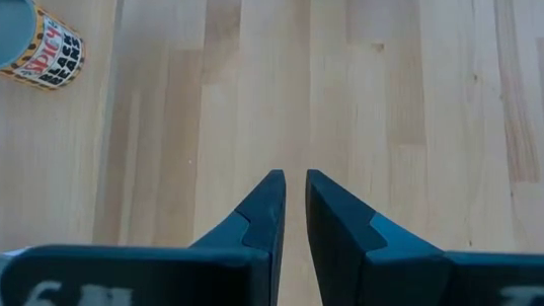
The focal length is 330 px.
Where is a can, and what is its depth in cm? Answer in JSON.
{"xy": [13, 41], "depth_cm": 23.7}
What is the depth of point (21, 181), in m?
0.274
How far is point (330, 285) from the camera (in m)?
0.078
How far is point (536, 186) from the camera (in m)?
0.386
